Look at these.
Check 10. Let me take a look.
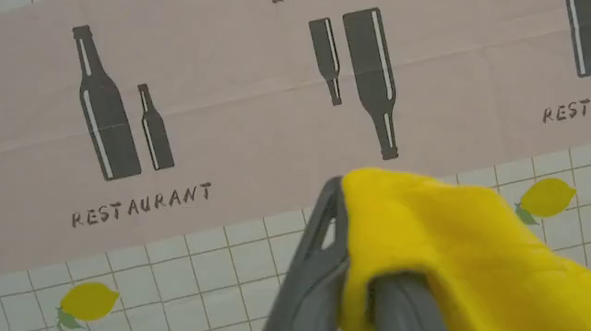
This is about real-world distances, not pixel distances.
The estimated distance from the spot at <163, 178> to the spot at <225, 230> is 96 mm.
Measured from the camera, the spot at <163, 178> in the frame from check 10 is 552 mm away.
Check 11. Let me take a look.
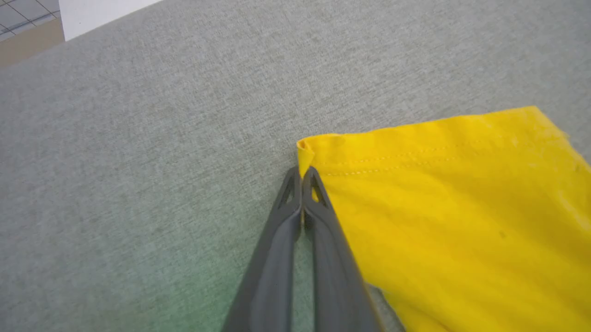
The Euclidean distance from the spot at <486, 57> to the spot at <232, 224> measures 148 mm.
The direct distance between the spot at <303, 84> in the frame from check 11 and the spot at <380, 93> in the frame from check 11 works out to 36 mm.
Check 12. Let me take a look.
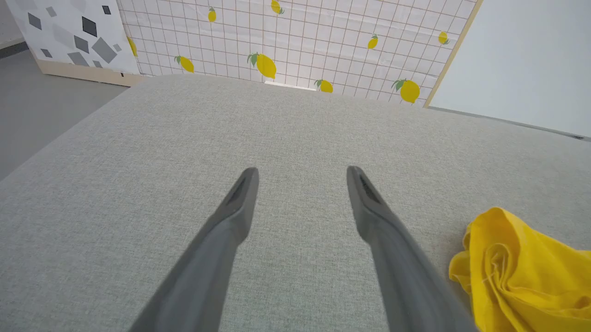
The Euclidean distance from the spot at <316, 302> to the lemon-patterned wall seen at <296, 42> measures 855 mm.
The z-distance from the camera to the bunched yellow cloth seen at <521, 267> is 150 mm.
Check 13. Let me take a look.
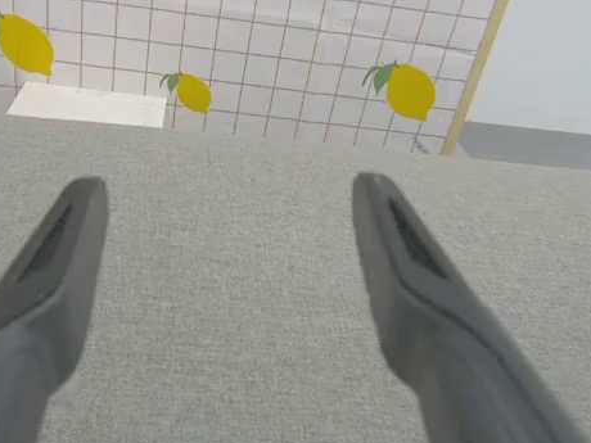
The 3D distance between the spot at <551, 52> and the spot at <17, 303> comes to 1244 mm.
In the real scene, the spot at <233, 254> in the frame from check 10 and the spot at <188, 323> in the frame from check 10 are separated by 107 mm, point to point.
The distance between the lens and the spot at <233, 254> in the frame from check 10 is 564 mm.
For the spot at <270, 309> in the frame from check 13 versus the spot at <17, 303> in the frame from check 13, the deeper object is the spot at <270, 309> in the frame from check 13.
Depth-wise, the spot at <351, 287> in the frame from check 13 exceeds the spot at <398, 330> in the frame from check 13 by 238 mm.
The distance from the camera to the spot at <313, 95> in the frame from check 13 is 971 mm.
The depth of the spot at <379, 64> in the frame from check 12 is 850 mm.
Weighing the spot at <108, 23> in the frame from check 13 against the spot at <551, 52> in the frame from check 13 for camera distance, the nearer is the spot at <108, 23> in the frame from check 13.
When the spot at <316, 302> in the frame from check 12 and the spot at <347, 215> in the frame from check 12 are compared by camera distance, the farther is the spot at <347, 215> in the frame from check 12.
